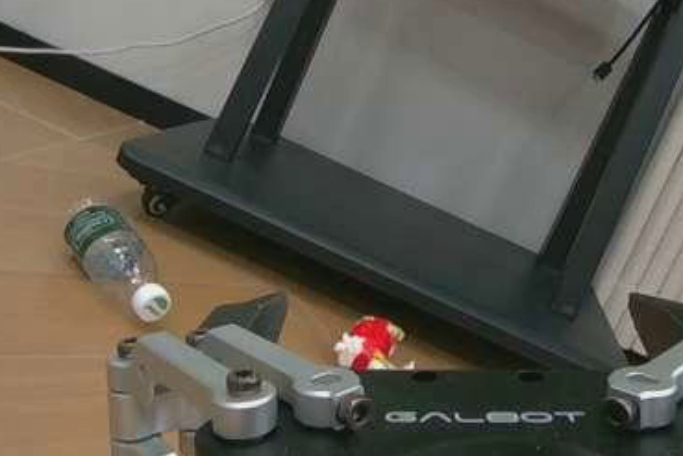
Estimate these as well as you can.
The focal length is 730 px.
Quick check: width of the bottle?
(a) 3 in
(b) 2 in
Answer: b
How much distance separates the camera from the bottle?
(a) 13 in
(b) 28 in
(c) 19 in
(d) 9 in
Answer: b
